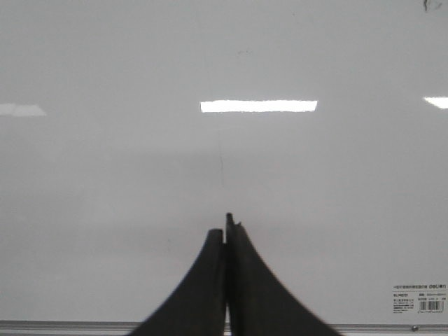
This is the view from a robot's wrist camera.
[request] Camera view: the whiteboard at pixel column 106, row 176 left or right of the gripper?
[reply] Left
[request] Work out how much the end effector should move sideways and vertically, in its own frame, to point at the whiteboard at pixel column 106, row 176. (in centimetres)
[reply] Left by 11.0cm, then down by 5.4cm
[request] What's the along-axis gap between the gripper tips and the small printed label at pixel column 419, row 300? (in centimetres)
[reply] About 16.6cm
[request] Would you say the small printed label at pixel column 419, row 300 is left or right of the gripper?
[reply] Right
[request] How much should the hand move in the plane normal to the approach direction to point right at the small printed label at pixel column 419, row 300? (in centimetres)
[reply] Right by 18.4cm, then down by 17.0cm
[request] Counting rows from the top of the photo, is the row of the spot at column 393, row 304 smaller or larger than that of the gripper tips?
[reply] Larger
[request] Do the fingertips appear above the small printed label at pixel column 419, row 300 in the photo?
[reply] Yes
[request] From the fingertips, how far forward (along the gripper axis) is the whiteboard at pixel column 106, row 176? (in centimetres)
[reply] About 19.2cm
